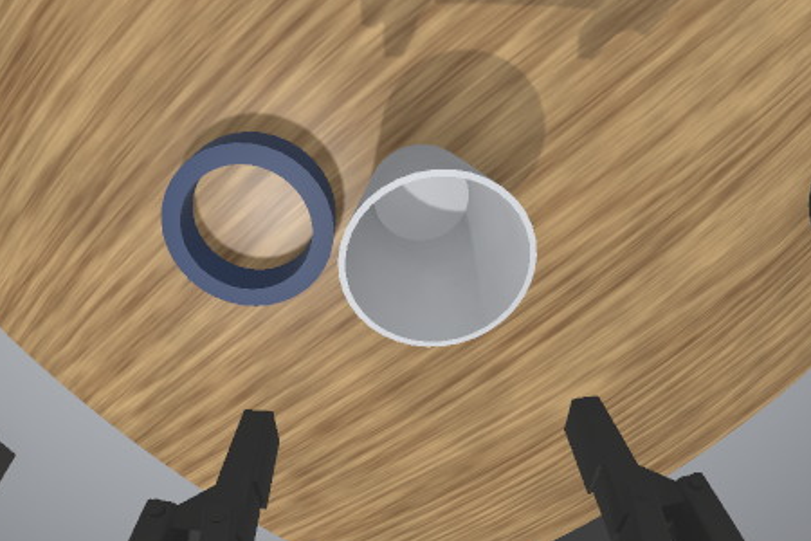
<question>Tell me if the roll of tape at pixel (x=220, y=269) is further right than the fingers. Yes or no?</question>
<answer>no</answer>
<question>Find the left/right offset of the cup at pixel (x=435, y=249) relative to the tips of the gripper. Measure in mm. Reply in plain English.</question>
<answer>Taken left-right from the claw, the cup at pixel (x=435, y=249) is located 20 millimeters right.</answer>
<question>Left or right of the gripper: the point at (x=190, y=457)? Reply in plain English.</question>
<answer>To reach the point at (x=190, y=457), the hand has to go left.</answer>
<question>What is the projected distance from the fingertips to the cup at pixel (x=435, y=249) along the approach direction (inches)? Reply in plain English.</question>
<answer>Ignoring sideways offset, the cup at pixel (x=435, y=249) is ahead of the fingertips along the gripper's pointing direction by 6.6 inches.</answer>
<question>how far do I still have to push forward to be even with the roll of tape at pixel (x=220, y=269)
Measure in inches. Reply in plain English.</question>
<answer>The approach depth from the fingertips to the roll of tape at pixel (x=220, y=269) is about 6.6 inches.</answer>
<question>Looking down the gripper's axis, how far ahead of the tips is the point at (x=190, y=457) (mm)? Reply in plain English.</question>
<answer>Looking down the gripper's axis, the fingertips are behind the point at (x=190, y=457) by 179 millimeters.</answer>
